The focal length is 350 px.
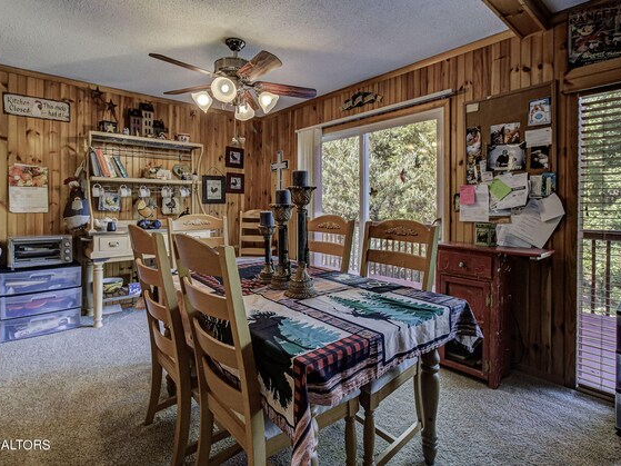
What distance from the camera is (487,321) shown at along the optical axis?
88.4 inches

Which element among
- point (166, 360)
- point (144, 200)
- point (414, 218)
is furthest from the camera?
point (144, 200)

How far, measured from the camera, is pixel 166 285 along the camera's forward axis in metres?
1.35

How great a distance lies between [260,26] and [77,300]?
2862mm

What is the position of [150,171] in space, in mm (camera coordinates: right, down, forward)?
(-1804, -689, 3958)

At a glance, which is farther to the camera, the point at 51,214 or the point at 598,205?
the point at 51,214

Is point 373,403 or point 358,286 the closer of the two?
point 373,403

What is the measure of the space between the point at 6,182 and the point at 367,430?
3804 millimetres

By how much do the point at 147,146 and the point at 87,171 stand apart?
0.74 meters

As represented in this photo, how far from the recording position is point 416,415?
194 centimetres

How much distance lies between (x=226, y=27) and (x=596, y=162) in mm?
2533

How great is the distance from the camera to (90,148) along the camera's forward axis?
3.47 m

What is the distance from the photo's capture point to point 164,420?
1.89 metres

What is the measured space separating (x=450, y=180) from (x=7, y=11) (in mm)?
3285

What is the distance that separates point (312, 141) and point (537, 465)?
3357 millimetres

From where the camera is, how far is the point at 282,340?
1.03 metres

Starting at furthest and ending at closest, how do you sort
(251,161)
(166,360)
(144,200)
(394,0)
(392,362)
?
(251,161) → (144,200) → (394,0) → (166,360) → (392,362)

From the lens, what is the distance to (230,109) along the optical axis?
4489 millimetres

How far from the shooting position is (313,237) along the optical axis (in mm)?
4075

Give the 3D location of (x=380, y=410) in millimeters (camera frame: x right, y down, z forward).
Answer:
(395, 1004, 1999)

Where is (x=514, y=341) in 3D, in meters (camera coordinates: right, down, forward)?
(1.43, 0.76, 2.49)

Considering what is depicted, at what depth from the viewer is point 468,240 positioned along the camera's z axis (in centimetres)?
274

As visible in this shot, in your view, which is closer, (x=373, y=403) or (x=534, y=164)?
(x=373, y=403)
